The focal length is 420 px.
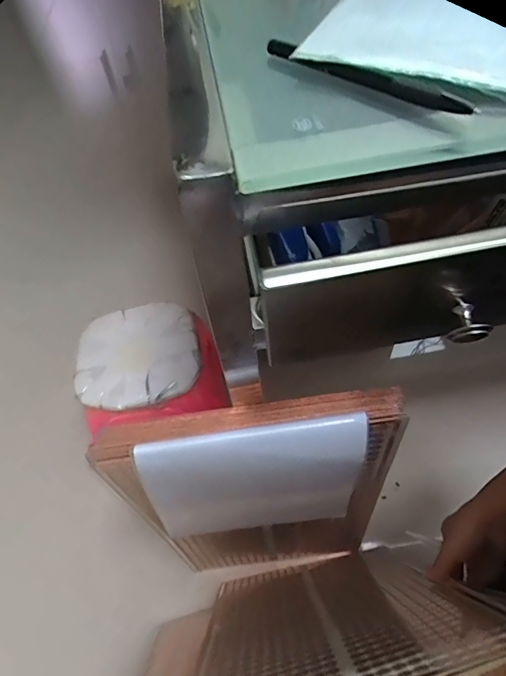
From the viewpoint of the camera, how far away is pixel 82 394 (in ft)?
2.423

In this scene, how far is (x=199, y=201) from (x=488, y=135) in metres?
0.149

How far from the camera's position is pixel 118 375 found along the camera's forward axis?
0.742 metres

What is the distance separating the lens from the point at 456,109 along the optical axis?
0.198 m

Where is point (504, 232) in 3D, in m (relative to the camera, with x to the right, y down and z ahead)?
(0.137, -0.058, 0.232)

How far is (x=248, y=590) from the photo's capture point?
718mm

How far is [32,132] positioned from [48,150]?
0.071 m

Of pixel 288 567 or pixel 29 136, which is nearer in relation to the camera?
pixel 288 567

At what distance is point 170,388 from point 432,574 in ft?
1.512

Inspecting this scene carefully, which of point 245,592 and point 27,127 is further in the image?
point 27,127

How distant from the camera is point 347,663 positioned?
0.361 meters

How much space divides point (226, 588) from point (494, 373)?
2.576ft

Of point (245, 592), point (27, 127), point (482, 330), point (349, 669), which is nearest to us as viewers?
point (482, 330)

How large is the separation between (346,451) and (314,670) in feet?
0.613

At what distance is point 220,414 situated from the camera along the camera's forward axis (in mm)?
404

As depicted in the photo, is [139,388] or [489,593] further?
[139,388]

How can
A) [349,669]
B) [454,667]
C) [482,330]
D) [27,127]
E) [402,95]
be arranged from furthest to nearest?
1. [27,127]
2. [349,669]
3. [454,667]
4. [482,330]
5. [402,95]

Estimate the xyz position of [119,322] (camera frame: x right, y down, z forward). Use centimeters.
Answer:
(-25.4, -3.0, 80.7)

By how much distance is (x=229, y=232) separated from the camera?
0.231 metres

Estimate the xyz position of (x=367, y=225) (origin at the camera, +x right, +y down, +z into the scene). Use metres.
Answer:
(0.079, -0.078, 0.294)

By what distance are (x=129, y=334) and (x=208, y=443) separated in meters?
0.466

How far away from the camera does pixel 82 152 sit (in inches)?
59.09

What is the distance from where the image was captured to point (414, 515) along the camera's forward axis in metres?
0.844
